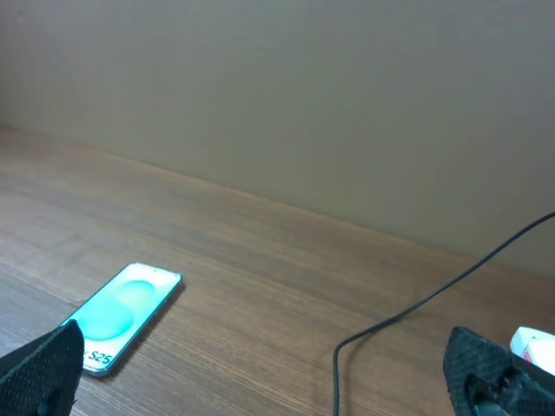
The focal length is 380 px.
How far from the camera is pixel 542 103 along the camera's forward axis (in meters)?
0.48

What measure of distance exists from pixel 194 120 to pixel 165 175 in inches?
4.68

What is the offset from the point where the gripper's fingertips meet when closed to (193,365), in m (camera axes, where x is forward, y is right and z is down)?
(0.225, -0.069, 0.101)

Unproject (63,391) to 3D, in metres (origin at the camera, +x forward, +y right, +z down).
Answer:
(0.084, -0.049, 0.042)

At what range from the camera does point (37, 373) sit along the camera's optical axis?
0.07 meters

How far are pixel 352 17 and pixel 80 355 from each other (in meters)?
0.56

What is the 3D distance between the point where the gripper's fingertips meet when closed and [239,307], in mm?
312

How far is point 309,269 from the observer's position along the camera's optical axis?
48.6cm

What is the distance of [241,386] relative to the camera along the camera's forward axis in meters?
0.31

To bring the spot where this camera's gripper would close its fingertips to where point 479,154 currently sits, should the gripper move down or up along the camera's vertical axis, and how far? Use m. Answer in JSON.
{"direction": "up", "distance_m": 0.110}

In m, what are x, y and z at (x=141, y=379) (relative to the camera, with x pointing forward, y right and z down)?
(0.299, -0.110, 0.139)

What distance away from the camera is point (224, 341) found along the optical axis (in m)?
0.35

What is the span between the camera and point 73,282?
1.290ft

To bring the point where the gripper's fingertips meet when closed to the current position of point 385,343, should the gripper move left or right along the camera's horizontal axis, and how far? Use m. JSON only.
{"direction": "right", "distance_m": 0.112}

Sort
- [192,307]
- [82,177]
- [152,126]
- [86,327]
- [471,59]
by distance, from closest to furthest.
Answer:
[86,327]
[192,307]
[471,59]
[82,177]
[152,126]

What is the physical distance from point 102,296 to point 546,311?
1.720 feet

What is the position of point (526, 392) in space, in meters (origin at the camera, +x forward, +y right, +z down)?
(0.068, 0.045, 0.033)

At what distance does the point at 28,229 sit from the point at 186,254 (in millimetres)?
211

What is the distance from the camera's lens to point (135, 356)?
31.8 cm

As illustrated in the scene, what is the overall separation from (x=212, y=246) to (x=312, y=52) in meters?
0.33

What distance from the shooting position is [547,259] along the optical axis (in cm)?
54.7

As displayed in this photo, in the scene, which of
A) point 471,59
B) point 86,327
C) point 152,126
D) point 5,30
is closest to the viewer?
point 86,327

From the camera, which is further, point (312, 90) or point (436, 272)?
point (312, 90)

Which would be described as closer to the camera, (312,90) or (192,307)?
(192,307)

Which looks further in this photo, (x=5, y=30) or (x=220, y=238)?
(x=5, y=30)

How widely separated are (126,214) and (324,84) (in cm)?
35.7

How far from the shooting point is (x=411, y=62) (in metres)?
0.52
